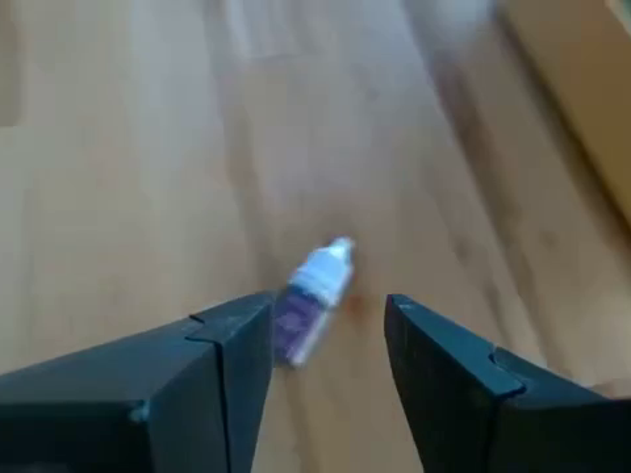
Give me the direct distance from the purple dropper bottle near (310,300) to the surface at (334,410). ~40 mm
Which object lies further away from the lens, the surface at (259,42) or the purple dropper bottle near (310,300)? the surface at (259,42)
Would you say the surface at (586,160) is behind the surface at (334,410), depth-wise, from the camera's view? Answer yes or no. yes
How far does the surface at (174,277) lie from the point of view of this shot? ~158 mm
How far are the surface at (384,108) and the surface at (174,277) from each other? ~117 mm
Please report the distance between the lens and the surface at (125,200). ~166 mm
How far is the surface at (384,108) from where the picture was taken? ~194 mm
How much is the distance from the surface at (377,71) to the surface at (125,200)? ~127 mm
